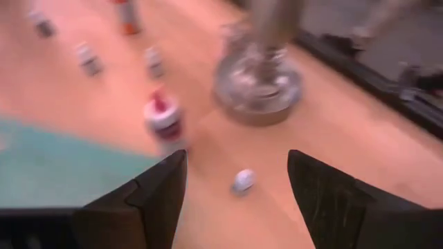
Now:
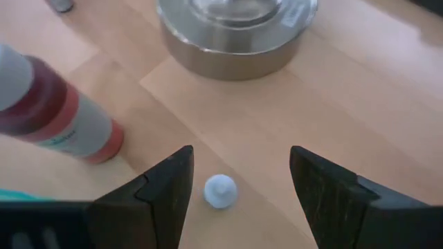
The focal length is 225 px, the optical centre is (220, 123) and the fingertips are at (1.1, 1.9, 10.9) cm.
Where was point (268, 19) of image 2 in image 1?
[274, 95]
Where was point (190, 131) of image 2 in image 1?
[224, 151]
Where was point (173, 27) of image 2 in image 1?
[221, 94]
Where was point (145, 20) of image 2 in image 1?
[202, 85]
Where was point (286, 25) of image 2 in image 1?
[284, 99]
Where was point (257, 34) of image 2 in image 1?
[268, 103]
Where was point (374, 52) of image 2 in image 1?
[339, 119]
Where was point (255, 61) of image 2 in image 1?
[266, 116]
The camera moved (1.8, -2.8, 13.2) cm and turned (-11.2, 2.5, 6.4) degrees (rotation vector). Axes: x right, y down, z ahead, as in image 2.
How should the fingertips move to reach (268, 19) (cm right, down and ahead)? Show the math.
Match in image 1: (274, 95)
Lens distortion: small, but the parallax is too slight for a reliable depth
Depth by eye: about 16.3 cm
Right of the camera: about 3.5 cm
Down from the camera: about -7.7 cm
From the fingertips = (right, down, depth) - fingertips = (3.5, -7.7, 16.3) - (1.1, 1.9, 10.9) = (2.4, -9.6, 5.4) cm
Is that point where the fingertips would close? no
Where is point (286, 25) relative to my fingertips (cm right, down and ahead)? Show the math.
Match in image 1: (284, 99)
Lens distortion: small
Corrected for the turn = (284, 99) rotated by (11.2, -2.5, -6.4) degrees = (270, 47)
Disparity in y = 47 - 25 = 22 px
Pixels from centre = 47 - 123 = -76 px
Depth = (focal length * move down - pixels from centre * move ahead) / disparity = (225 * (-2.8) - (-76) * 13.2) / 22 = (-630 - (-1003.2)) / 22 = 373.2 / 22 = 17.0 cm
Right of the camera = (x - centre x) * depth / focal length = (286 - 220) * 17.0 / 225 = 5.0 cm
Down from the camera = (y - centre y) * depth / focal length = (25 - 123) * 17.0 / 225 = -7.4 cm
From the fingertips = (right, down, depth) - fingertips = (5.0, -7.4, 17.0) - (1.1, 1.9, 10.9) = (3.9, -9.3, 6.1) cm
Is that point where the fingertips would close? no
